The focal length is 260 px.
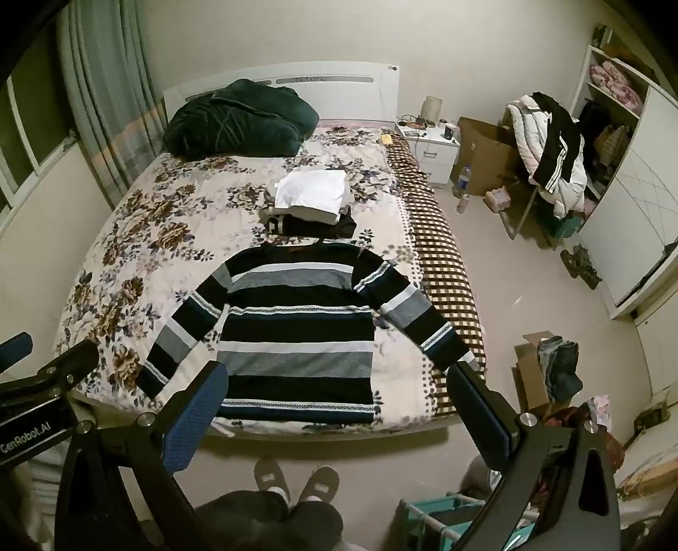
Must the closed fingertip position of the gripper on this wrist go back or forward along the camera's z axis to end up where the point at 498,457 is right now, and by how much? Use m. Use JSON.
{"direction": "back", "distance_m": 0.065}

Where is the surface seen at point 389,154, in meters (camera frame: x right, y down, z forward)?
(0.289, -0.726, 1.269)

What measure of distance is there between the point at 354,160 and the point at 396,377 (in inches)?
41.51

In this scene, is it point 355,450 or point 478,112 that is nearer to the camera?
point 355,450

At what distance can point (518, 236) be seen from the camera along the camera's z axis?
1663 millimetres

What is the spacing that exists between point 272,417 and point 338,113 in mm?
1855

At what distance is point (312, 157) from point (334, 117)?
0.650 metres

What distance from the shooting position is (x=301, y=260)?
0.836m

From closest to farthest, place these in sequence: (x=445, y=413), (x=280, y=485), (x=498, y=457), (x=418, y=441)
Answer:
(x=498, y=457)
(x=445, y=413)
(x=280, y=485)
(x=418, y=441)

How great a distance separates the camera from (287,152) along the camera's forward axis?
122.2cm

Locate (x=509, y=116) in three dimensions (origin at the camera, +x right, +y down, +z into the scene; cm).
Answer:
(129.6, -128.4, 130.5)

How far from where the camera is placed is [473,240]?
5.276 ft

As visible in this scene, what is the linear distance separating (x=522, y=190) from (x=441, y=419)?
1.958m

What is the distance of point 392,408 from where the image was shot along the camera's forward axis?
24.19 inches

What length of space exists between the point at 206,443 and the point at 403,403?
2.820 feet

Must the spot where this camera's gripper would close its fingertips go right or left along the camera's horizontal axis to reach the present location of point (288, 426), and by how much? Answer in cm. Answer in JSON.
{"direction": "left", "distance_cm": 12.4}

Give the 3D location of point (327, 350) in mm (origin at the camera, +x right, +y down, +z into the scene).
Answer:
(-22, 165, 674)

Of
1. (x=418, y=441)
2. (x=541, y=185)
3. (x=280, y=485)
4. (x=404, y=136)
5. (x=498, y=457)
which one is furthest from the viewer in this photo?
(x=404, y=136)

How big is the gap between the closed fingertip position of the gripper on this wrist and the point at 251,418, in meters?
0.600

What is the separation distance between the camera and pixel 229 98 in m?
1.104

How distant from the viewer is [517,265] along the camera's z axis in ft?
4.947

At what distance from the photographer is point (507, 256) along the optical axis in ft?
5.060

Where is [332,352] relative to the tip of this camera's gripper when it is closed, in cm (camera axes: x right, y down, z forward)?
(-1.2, 13.1, 54.4)

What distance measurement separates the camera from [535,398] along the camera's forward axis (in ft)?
2.871

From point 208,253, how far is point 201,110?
0.989m

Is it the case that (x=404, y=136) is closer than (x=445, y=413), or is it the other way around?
(x=445, y=413)
